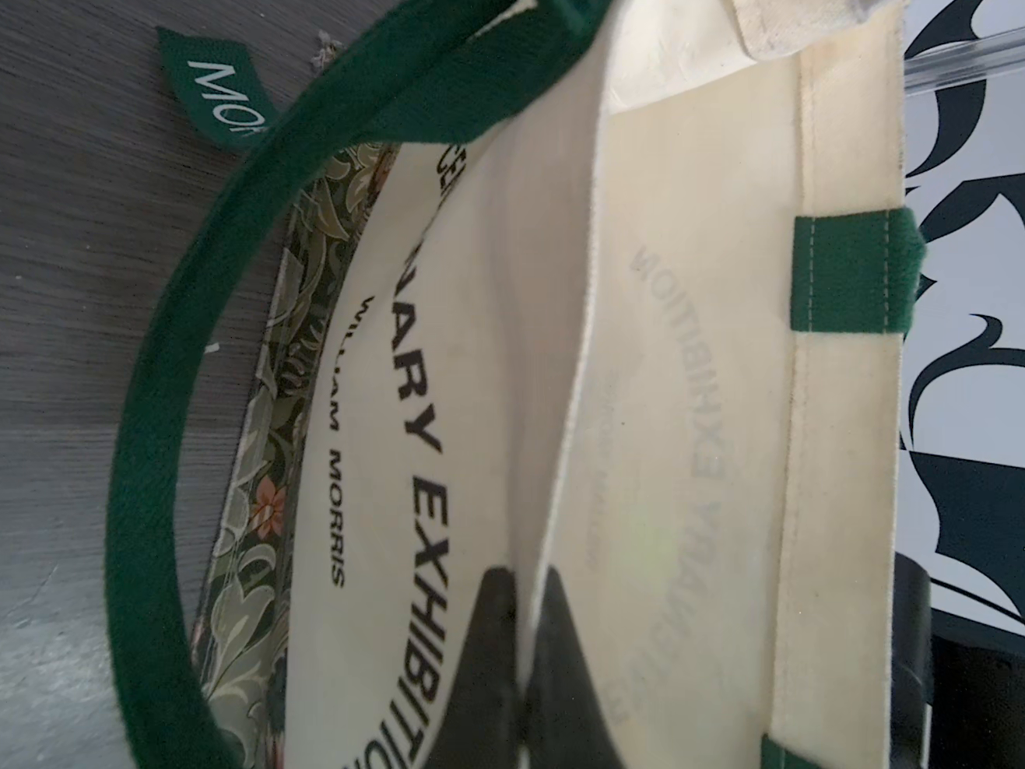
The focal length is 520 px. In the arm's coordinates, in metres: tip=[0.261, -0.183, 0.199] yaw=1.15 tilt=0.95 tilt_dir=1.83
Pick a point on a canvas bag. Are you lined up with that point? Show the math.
Canvas bag: at (515, 514)
Where the gripper would land if it went straight down: (319, 523)
Gap right in the image ≈ -0.006 m (as if seen from straight overhead; perspective puts the point's pixel right of the landing spot)
Gap up in the image ≈ 0.019 m
Image right, in the arm's axes = (cos(yaw), sin(yaw)) = (cos(1.15), sin(1.15)) = (0.408, 0.913)
Image up, in the arm's axes = (-sin(yaw), cos(yaw)) = (-0.913, 0.408)
Move = gap right × image right + gap up × image up = -0.006 × (0.408, 0.913) + 0.019 × (-0.913, 0.408) = (-0.020, 0.002) m
Goal = tip + move = (0.261, -0.183) + (-0.020, 0.002) = (0.241, -0.181) m
Length of the move = √((-0.020)² + 0.002²) = 0.02010 m
Lined up (within 0.02 m)? 0.02010 ≥ 0.02, so no
